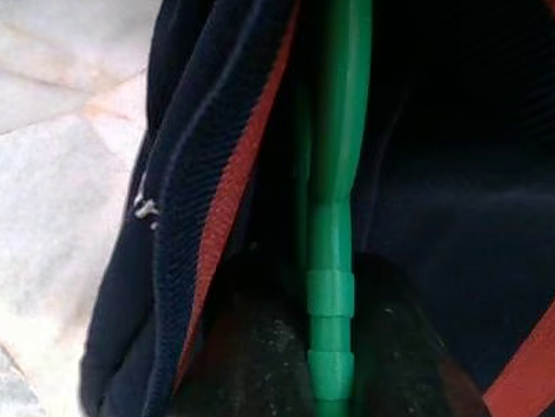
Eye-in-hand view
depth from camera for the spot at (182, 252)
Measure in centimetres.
Depth: 6.6cm.
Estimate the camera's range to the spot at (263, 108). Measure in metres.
Maybe 0.063m.
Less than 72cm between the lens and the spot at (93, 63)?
No
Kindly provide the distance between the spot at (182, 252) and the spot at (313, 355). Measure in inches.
I get 0.8in.
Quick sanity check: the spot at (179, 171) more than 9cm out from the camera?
No
